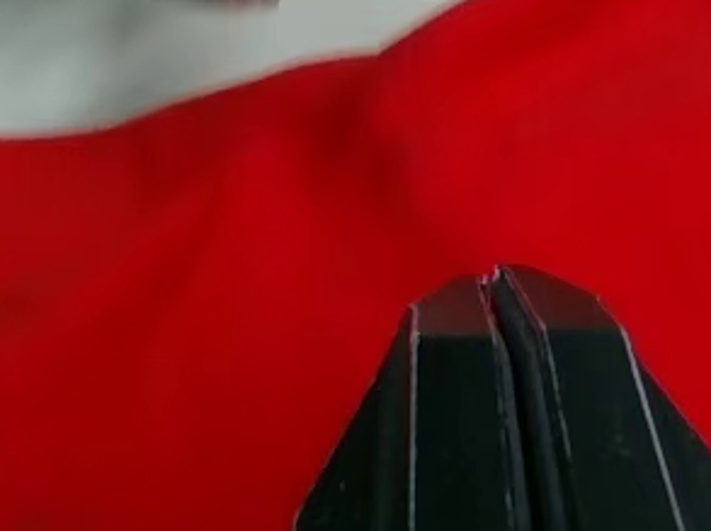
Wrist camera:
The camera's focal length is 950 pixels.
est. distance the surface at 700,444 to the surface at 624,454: 0.8 cm
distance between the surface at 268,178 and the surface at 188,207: 1.4 cm
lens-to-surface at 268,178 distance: 15.9 cm
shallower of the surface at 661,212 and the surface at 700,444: the surface at 700,444
